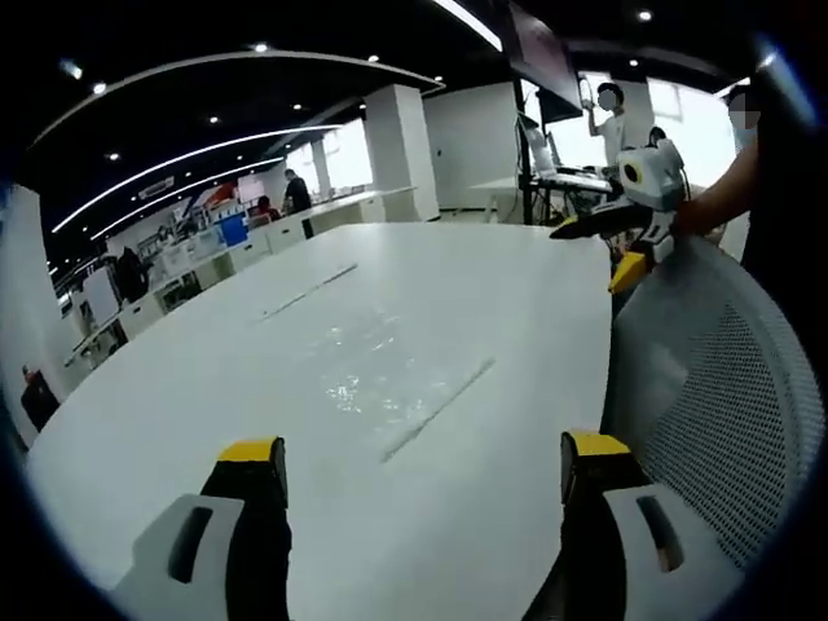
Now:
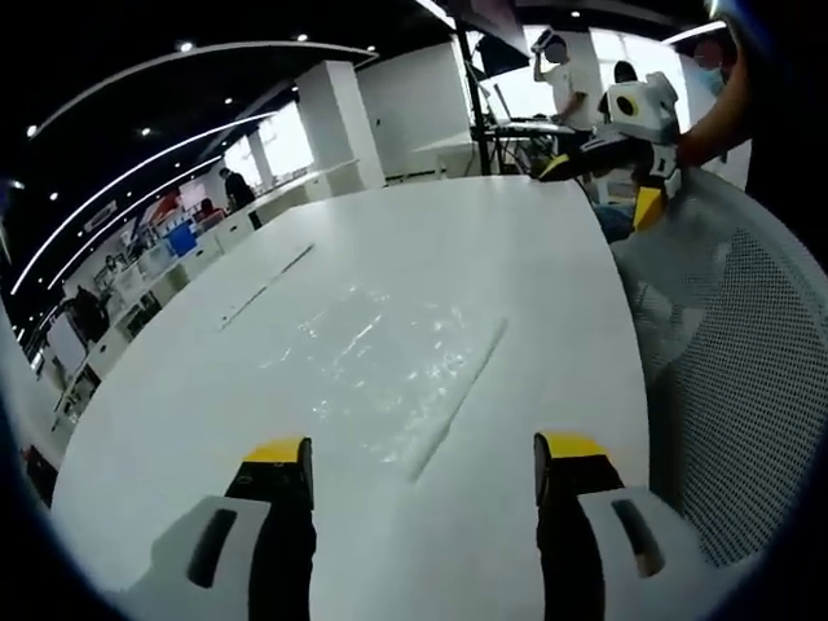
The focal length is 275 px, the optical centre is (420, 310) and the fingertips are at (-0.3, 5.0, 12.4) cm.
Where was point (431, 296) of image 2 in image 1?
[444, 328]
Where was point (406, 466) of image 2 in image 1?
[381, 450]
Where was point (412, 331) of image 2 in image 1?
[419, 352]
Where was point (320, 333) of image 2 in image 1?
[344, 343]
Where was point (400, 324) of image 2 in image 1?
[412, 345]
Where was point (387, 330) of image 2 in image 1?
[400, 348]
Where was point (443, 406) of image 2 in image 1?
[423, 411]
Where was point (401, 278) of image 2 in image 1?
[423, 309]
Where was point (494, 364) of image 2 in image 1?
[476, 387]
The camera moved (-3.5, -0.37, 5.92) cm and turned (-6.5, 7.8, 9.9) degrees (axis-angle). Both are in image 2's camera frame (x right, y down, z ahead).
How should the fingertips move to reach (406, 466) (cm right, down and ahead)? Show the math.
In image 1: (381, 450)
Lens distortion: noticeable, but triangulation still works here
Without the rotation = (381, 450) rotated by (6.5, -7.8, -9.9) degrees = (367, 423)
Shift in y = 423 − 466 = -43 px
Pixels from centre = 423 − 310 = 113 px
Depth = (focal length × move down − pixels from centre × move ahead) ÷ shift = (275 × (-0.37) − 113 × 5.92) ÷ (-43) = (-101.75 − 668.96) ÷ (-43) = -770.71 ÷ (-43) = 17.9 cm
Right of the camera ≈ -1.0 cm
Down from the camera ≈ 11.5 cm
Offset = (right, down, depth) − fingertips = (-1.0, 11.5, 17.9) − (-0.3, 5.0, 12.4) = (-0.7, 6.5, 5.5) cm
If I closed now, would that point be between the fingertips? no
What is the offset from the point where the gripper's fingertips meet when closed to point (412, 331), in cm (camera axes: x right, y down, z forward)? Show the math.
In image 1: (419, 352)
Lens distortion: small
Without the rotation = (419, 352) rotated by (6.5, -7.8, -9.9) degrees = (386, 324)
Shift in x = 386 − 412 = -26 px
Pixels from centre = 386 − 420 = -34 px
Depth = (focal length × move right − pixels from centre × move ahead) ÷ shift = (275 × (-3.5) − (-34) × 5.92) ÷ (-26) = (-962.5 − (-201.28)) ÷ (-26) = -761.22 ÷ (-26) = 29.3 cm
Right of the camera = (x − centre x) × depth ÷ focal length = (412 − 420) × 29.3 ÷ 275 = -0.9 cm
Down from the camera = (y − centre y) × depth ÷ focal length = (331 − 310) × 29.3 ÷ 275 = 2.2 cm
Offset = (right, down, depth) − fingertips = (-0.9, 2.2, 29.3) − (-0.3, 5.0, 12.4) = (-0.6, -2.8, 16.9) cm
If I closed now, would that point be between the fingertips? no
